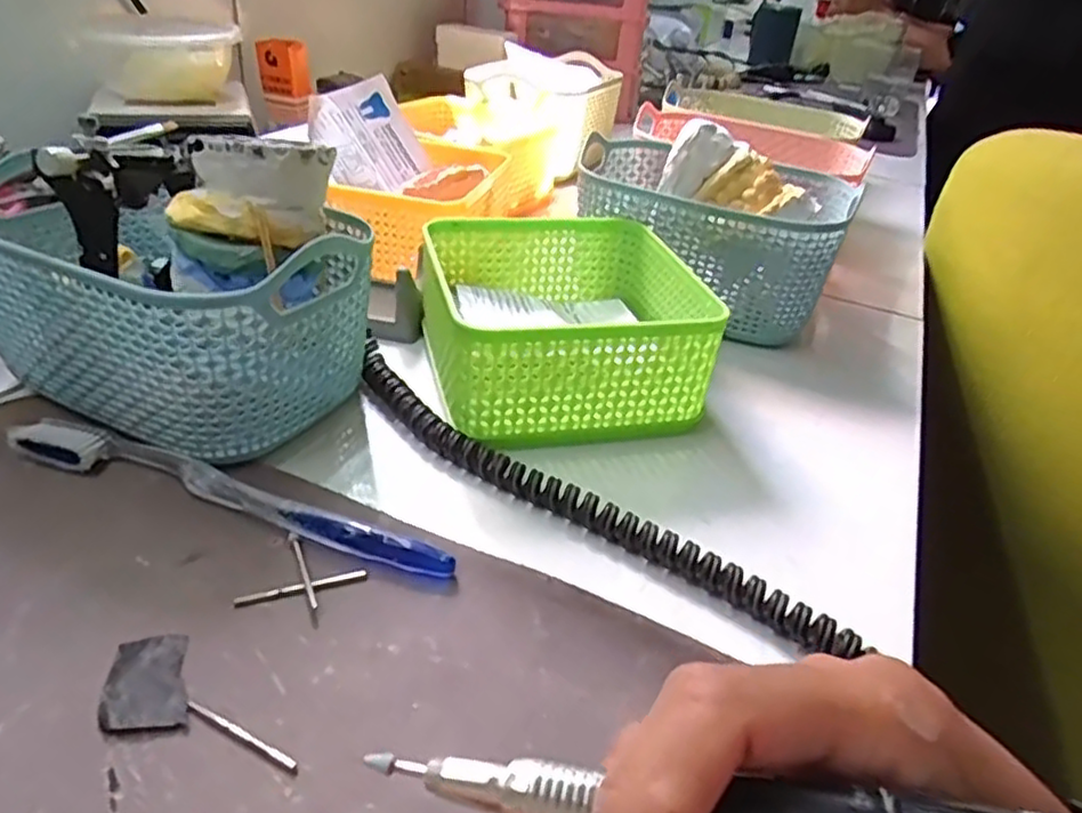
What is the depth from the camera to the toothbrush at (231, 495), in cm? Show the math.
Edges: (8, 430), (454, 562)
True size parallel to the image plane ≈ 18.1 cm
Size in pixels = sqrt((454 - 8)^2 + (562 - 430)^2) = 465 px
Focal length ≈ 740 px
Depth = focal length * true size / size in pixels = 740 * 18.1 / 465 = 28.8 cm
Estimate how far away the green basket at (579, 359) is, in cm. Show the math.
Edges: (422, 324), (727, 324)
True size parallel to the image plane ≈ 15.9 cm
Size in pixels = 727 - 422 = 305 px
Depth = focal length * true size / size in pixels = 740 * 15.9 / 305 = 38.6 cm
